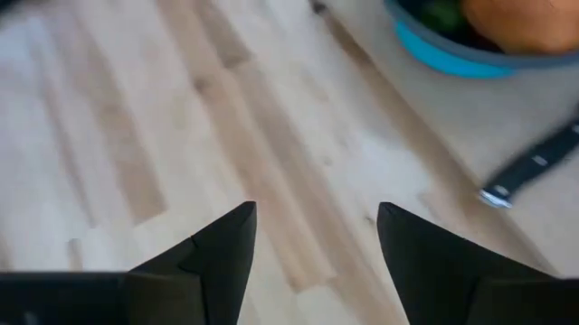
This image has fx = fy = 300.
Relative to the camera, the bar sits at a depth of 9 inches.
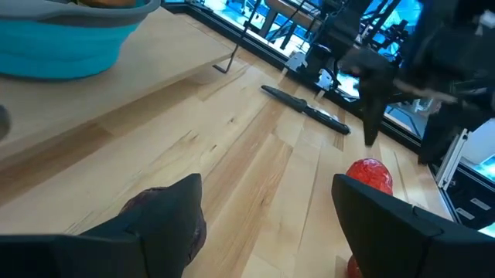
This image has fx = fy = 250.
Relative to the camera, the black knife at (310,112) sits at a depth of 20 inches.
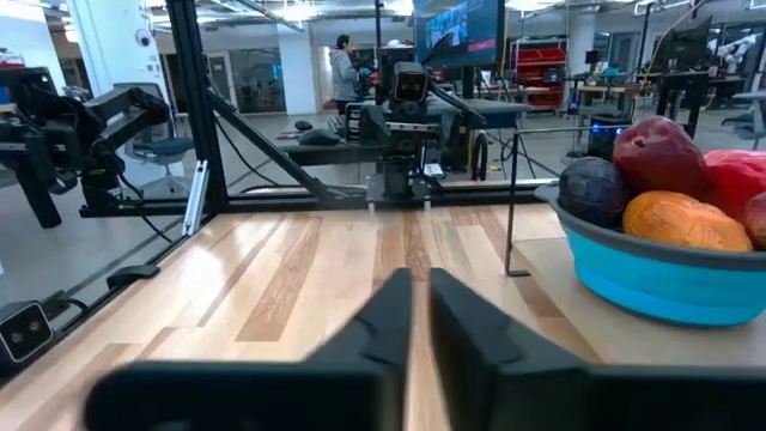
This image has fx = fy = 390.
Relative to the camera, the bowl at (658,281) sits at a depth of 11 inches.
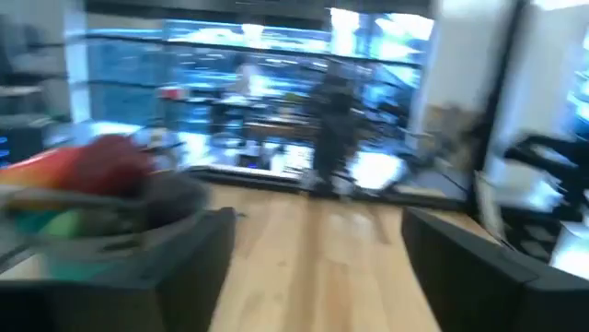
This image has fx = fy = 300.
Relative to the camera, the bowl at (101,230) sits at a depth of 10 inches.
